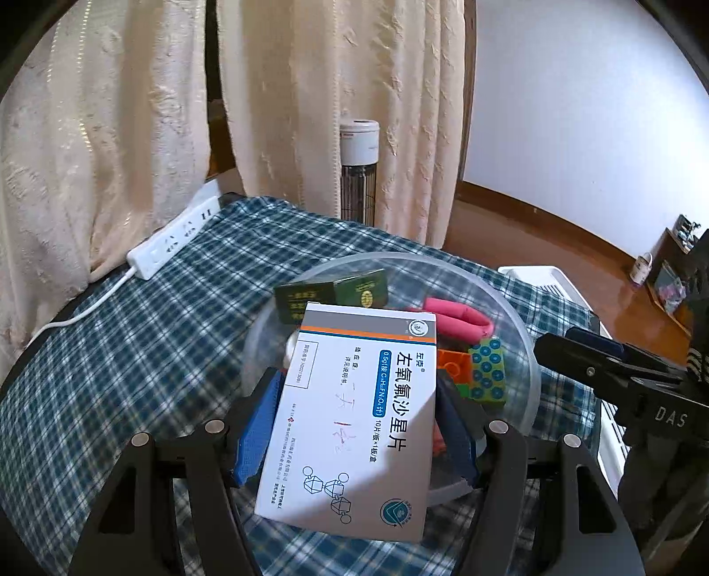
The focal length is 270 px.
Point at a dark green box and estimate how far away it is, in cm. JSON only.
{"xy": [365, 289], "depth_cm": 19.8}
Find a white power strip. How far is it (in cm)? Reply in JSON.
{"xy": [149, 257], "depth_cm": 29.8}
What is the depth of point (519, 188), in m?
1.987
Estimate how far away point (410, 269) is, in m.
0.291
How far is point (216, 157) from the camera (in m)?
0.441
